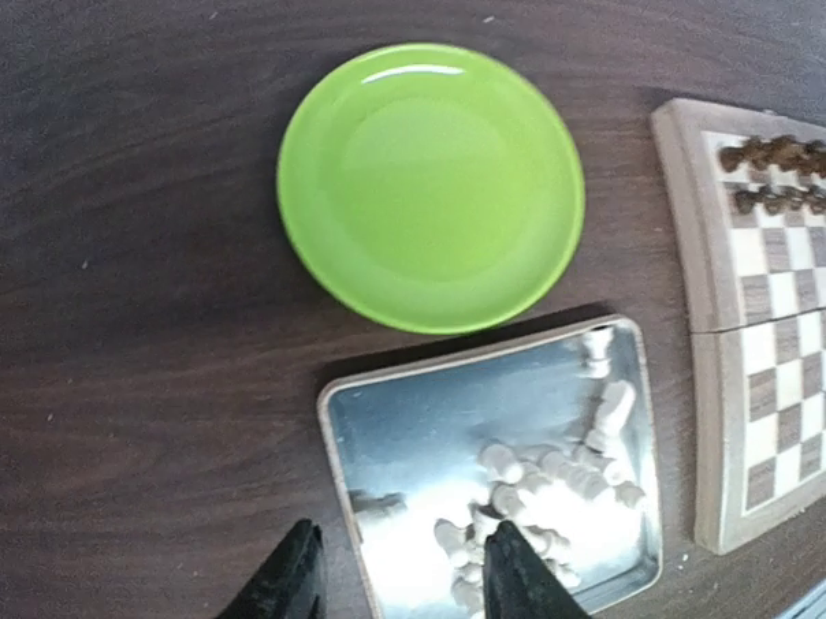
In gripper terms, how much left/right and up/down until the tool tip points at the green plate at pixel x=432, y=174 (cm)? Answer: That's 1.3 cm right and 5.3 cm up.
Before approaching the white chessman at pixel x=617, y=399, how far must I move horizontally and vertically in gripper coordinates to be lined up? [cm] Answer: You'd move 10.9 cm right and 4.7 cm down.
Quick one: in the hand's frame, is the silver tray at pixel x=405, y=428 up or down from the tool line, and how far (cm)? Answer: The gripper should go 5.8 cm down.
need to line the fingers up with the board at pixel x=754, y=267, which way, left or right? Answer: From what I can see, right.
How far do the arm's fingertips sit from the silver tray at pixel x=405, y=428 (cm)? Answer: About 12.5 cm.
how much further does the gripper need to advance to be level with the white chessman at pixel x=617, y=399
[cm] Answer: 11.5 cm along the approach axis.
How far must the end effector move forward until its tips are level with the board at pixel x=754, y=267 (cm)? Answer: Looks like 15.3 cm.
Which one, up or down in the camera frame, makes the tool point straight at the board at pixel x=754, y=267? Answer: In the picture, up.
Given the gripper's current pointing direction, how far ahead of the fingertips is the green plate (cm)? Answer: It's 16.9 cm.
